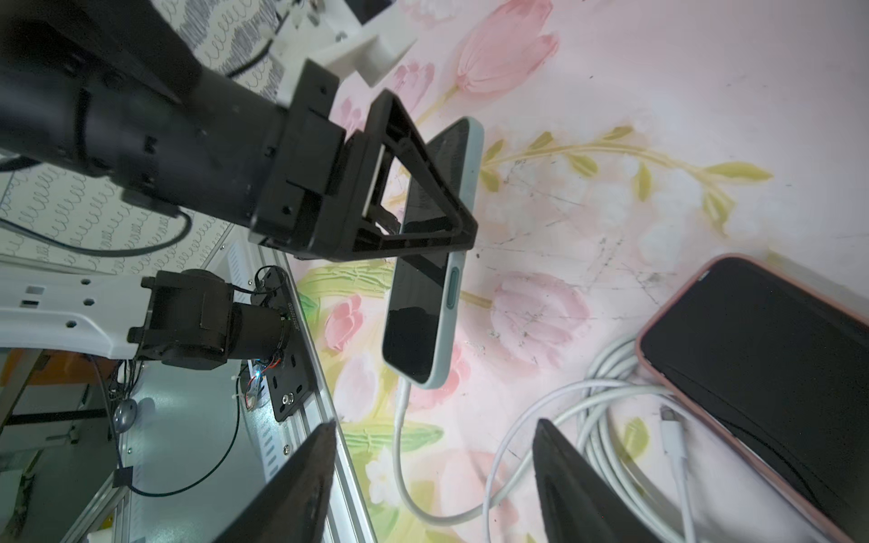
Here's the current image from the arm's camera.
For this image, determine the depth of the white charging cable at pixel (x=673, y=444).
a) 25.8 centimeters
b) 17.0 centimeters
b
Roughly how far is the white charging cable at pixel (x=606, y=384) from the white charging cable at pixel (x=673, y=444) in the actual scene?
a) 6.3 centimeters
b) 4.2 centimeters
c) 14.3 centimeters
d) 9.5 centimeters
b
